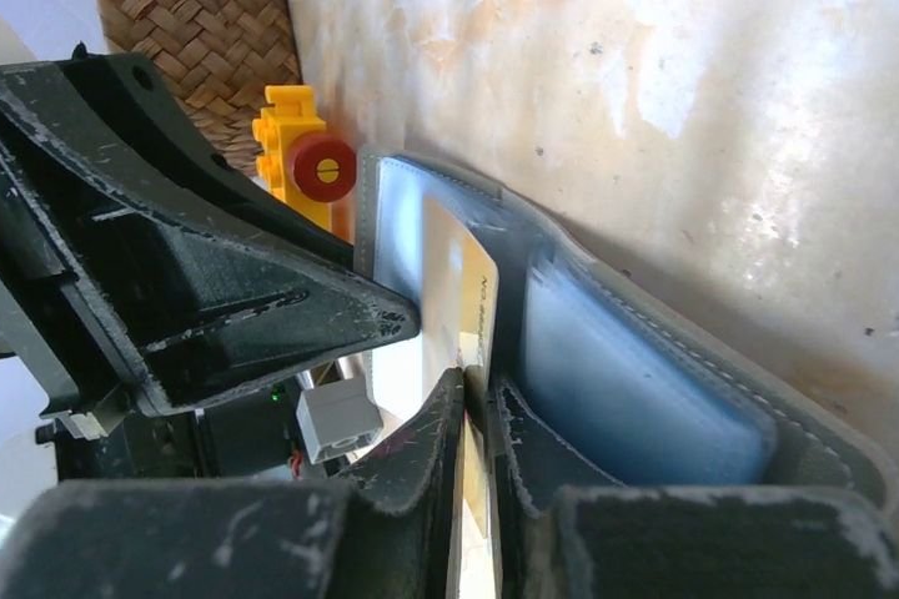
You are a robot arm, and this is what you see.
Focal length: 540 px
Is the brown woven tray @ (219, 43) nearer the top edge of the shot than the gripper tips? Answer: Yes
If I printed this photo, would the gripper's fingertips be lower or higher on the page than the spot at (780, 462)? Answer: Higher
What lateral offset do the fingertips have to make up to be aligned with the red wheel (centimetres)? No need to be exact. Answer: Left: 6 centimeters
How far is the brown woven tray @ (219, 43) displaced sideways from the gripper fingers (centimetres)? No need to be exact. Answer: Left: 12 centimeters
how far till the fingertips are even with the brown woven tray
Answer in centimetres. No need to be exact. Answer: 17 centimeters
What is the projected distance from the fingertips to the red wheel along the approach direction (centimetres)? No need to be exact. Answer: 10 centimeters
